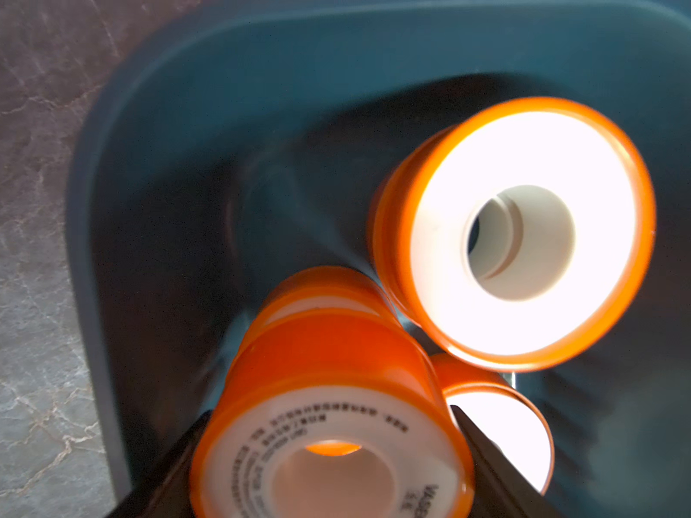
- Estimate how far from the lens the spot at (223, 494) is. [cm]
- 6 centimetres.
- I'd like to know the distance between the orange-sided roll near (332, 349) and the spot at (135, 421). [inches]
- roughly 2 inches
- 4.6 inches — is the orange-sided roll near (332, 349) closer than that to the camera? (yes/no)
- Yes.
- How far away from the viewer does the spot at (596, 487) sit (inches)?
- Looks like 5 inches.
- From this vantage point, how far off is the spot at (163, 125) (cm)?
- The spot at (163, 125) sits about 7 centimetres away.
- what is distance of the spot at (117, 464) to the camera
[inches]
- About 3 inches.
